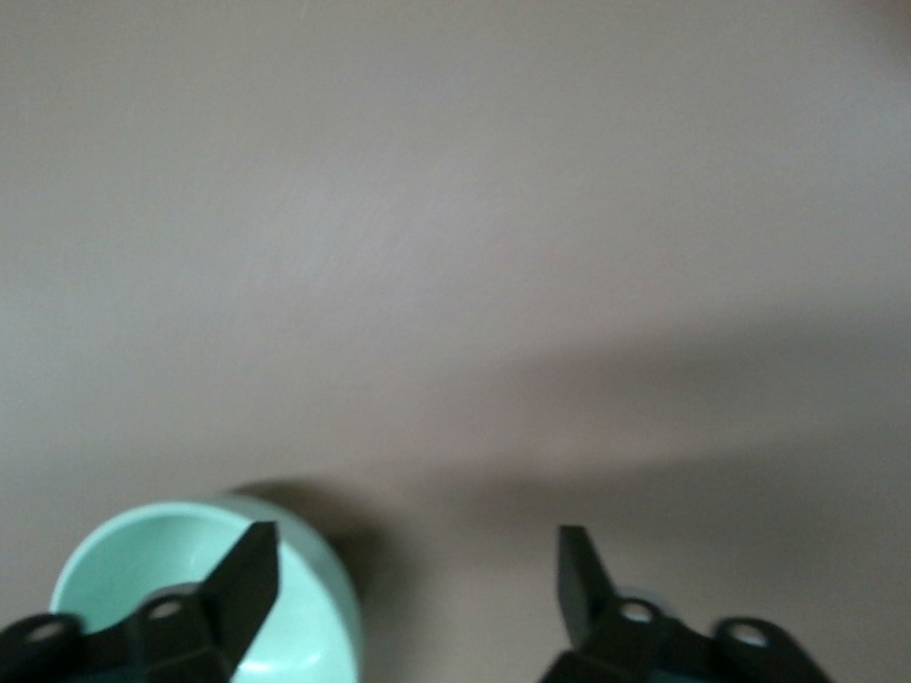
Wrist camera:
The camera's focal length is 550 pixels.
Q: Check the distance from my fingertips to the green bowl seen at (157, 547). (in meters) Leave out the unit.
A: 0.160
